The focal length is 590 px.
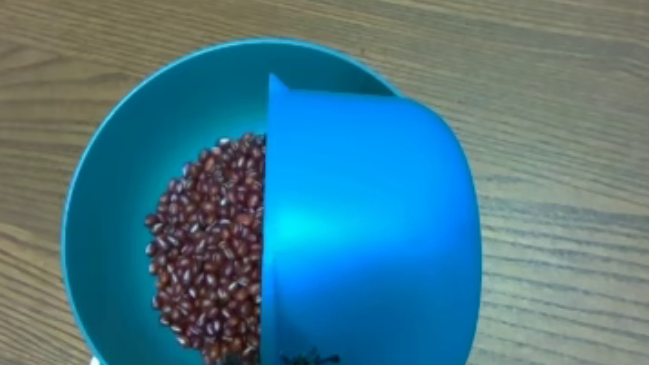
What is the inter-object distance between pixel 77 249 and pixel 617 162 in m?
0.292

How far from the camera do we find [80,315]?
0.238 meters

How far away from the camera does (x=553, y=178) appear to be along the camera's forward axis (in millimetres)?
344

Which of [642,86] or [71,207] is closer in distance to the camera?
[71,207]

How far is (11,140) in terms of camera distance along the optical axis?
1.233 ft

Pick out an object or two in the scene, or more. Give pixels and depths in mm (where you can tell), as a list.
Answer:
- blue scoop (366,256)
- bowl (113,184): 277 mm
- beans (195,266): 286 mm

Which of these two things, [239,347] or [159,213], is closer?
[239,347]

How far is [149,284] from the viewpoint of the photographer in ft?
0.957

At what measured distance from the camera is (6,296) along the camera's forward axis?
1.134ft

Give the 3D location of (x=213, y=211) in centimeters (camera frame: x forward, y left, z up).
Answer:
(29.6, 5.7, -1.5)

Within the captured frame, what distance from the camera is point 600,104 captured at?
0.355 metres

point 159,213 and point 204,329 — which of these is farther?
point 159,213

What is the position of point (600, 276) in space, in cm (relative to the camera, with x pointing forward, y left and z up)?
(32.7, -14.8, -5.1)

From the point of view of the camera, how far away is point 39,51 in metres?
0.394

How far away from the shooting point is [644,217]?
0.335 metres

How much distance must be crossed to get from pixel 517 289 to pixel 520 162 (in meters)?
0.073

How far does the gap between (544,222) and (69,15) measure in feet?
1.106

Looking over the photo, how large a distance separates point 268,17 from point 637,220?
0.252 m
